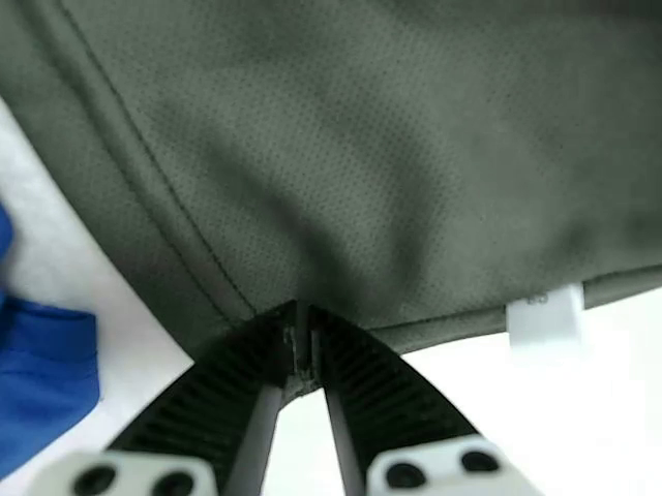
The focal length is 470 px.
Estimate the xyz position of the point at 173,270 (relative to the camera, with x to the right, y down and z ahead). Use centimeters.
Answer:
(-4.8, 0.7, 14.2)

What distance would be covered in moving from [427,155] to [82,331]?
126 millimetres

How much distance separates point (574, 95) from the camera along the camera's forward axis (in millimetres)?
130

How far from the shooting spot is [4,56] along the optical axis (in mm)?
115

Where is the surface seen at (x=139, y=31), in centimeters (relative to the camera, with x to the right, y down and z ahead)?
(-4.5, -5.2, 11.2)

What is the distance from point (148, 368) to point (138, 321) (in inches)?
0.81

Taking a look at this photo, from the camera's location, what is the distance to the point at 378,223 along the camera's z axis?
0.459 ft

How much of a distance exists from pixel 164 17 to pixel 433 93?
0.227 ft

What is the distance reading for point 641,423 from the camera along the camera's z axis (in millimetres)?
199

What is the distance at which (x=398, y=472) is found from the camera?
0.242ft

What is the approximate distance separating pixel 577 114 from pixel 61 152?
5.58 inches

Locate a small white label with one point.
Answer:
[545,313]

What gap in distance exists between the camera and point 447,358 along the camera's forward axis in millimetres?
179

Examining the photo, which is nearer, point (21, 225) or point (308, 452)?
point (21, 225)

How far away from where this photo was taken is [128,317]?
6.39 inches

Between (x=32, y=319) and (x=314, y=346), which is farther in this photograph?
(x=32, y=319)

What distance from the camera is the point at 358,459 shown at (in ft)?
0.257

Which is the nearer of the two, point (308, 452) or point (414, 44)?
point (414, 44)
